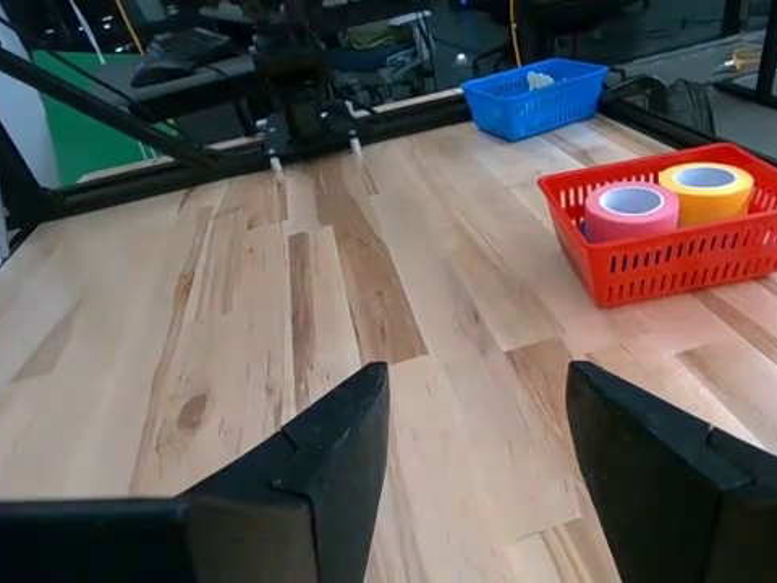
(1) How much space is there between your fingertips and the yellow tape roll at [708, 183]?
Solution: 32.8 cm
